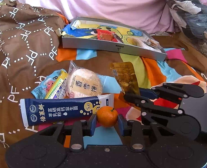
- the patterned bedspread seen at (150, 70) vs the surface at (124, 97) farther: The patterned bedspread seen at (150, 70).
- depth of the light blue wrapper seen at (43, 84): 18.6 cm.
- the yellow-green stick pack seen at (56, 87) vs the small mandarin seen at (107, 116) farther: The yellow-green stick pack.
